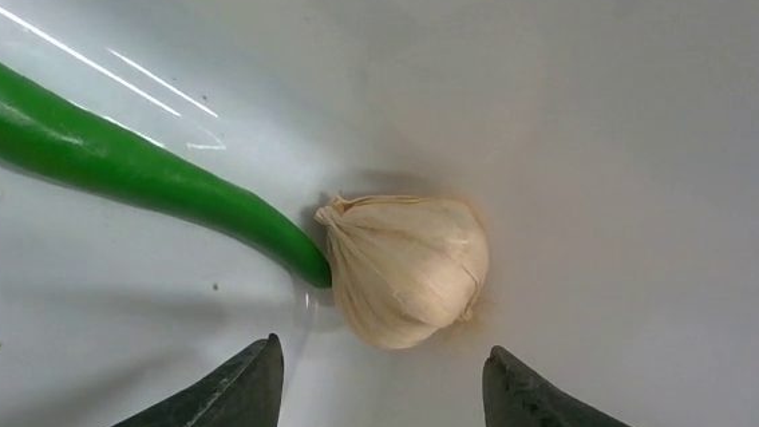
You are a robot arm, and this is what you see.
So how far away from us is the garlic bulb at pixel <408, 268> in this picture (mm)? approximately 156 millimeters
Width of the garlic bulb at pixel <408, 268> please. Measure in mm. approximately 46 millimeters
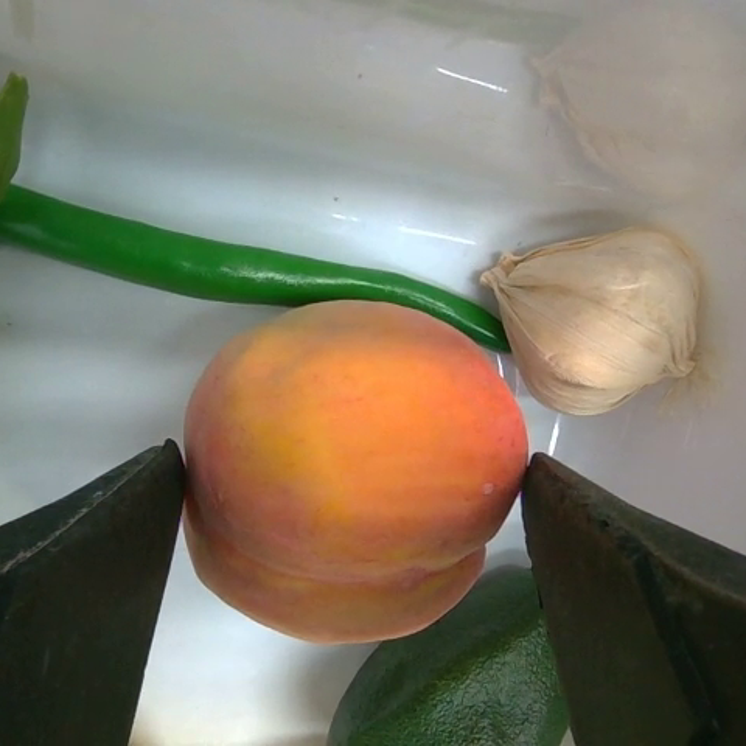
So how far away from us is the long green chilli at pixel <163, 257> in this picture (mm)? approximately 162 millimeters
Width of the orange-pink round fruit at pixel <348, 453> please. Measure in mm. approximately 64 millimeters
